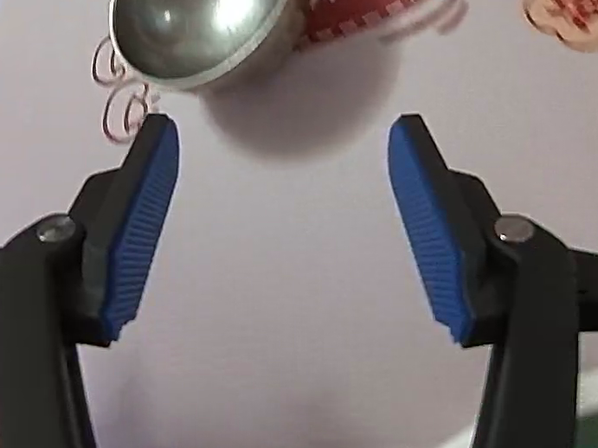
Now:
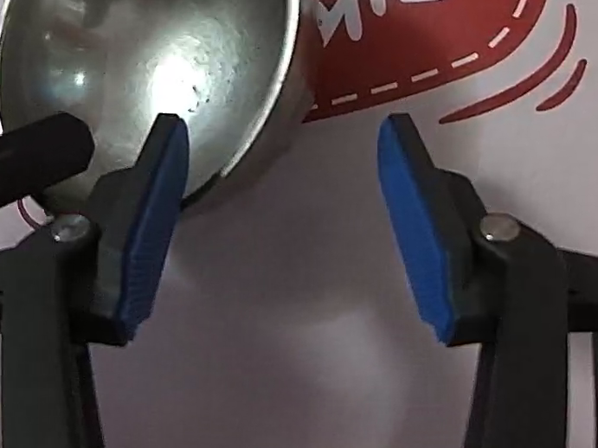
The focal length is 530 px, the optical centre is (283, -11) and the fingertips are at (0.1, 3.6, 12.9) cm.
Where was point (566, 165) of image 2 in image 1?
[454, 65]
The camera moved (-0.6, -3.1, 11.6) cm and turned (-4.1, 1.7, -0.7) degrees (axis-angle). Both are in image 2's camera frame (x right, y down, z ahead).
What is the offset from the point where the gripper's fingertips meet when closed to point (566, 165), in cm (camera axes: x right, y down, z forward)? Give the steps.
In image 1: (454, 65)
Lens distortion: too large to triangulate
Estimated depth: about 12.9 cm
Right of the camera: about 8.0 cm
Down from the camera: about 5.0 cm
Offset = (right, down, depth) - fingertips = (8.0, 5.0, 12.9) - (0.1, 3.6, 12.9) = (7.9, 1.4, 0.0) cm
If I closed now, would that point be between the fingertips? no
